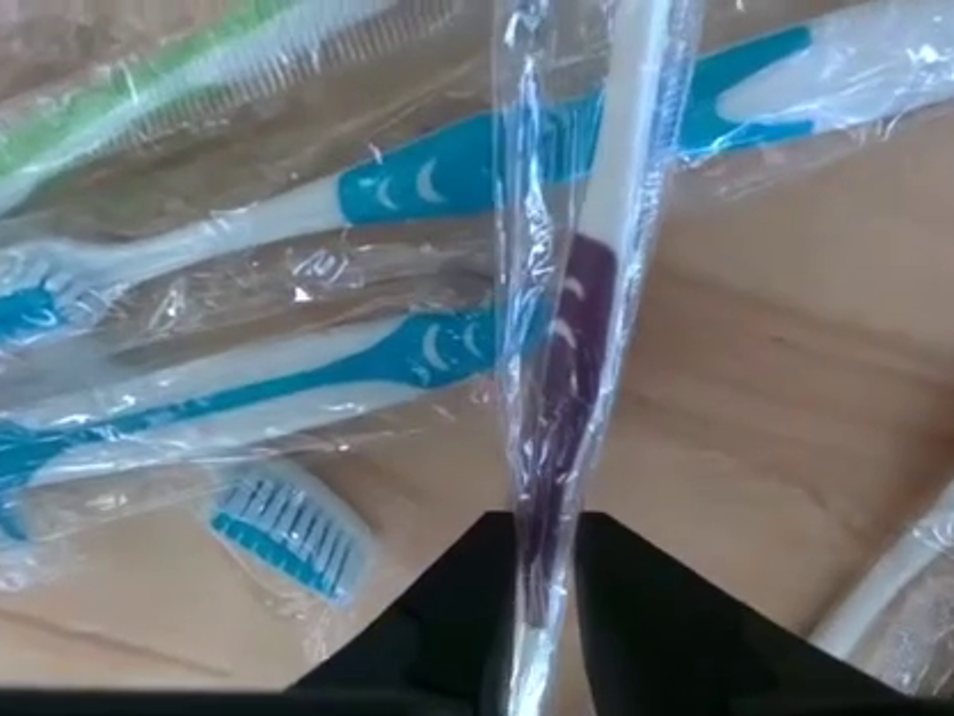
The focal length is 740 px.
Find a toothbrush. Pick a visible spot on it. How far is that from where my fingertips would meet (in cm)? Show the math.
Where the fingertips would meet: pixel (547, 542), depth ~ 10.9 cm
Toothbrush: pixel (250, 396), depth ~ 10.8 cm
Ahead = object depth - fingertip depth = 10.8 - 10.9 = -0.1 cm
Right of the fingertips ~ -4.3 cm
Down from the fingertips ~ -2.1 cm
Distance = sqrt(ahead**2 + right**2 + down**2) = sqrt((-0.1)**2 + (-4.3)**2 + (-2.1)**2) = 4.8 cm
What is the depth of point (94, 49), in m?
0.10
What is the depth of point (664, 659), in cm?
7.0
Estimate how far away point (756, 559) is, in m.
0.13
